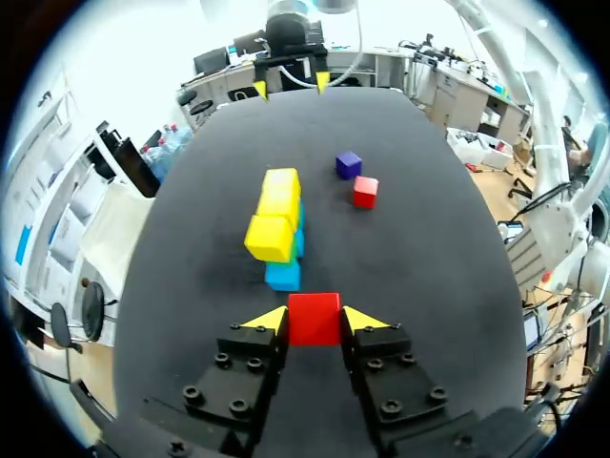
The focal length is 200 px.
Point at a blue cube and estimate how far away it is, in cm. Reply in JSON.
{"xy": [282, 277], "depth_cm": 20.5}
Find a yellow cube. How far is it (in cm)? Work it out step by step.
Pixel: (270, 236)
Edge pixels: (266, 261), (271, 215)
Span in pixels = √((271 - 266)² + (261 - 215)²) = 46 px
True span ≈ 4.0 cm
Distance = focal length × true span / span in pixels = 200 × 4.0 / 46 = 17.4 cm
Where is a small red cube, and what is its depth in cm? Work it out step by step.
Pixel: (365, 186)
Edge pixels: (362, 207), (367, 177)
Span in pixels = √((367 - 362)² + (207 - 177)²) = 30 px
True span ≈ 4.3 cm
Distance = focal length × true span / span in pixels = 200 × 4.3 / 30 = 28.7 cm
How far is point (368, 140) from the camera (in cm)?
37.2
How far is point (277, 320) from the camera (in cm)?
9.1
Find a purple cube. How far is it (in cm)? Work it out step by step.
Pixel: (348, 161)
Edge pixels: (336, 165), (361, 165)
Span in pixels = 361 - 336 = 25 px
True span ≈ 3.9 cm
Distance = focal length × true span / span in pixels = 200 × 3.9 / 25 = 31.2 cm
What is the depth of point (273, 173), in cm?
20.1
